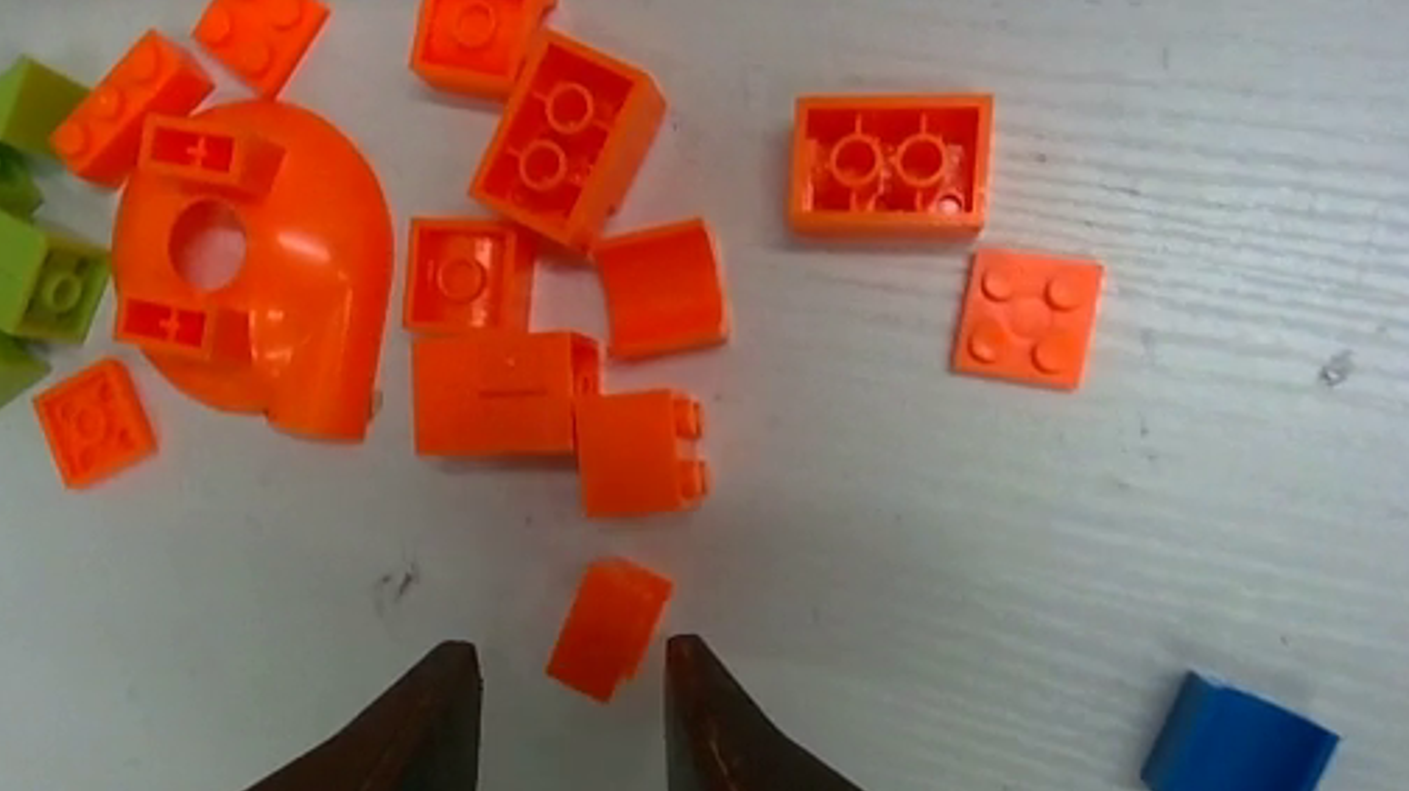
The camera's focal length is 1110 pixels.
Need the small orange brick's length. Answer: 19 mm
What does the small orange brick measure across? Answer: 12 mm
